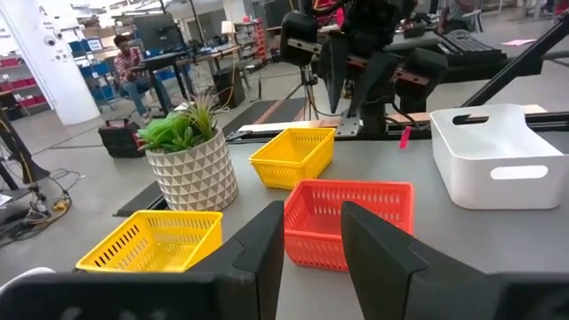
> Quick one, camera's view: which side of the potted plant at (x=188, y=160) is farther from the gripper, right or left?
left
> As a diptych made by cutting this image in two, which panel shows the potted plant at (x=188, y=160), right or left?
left
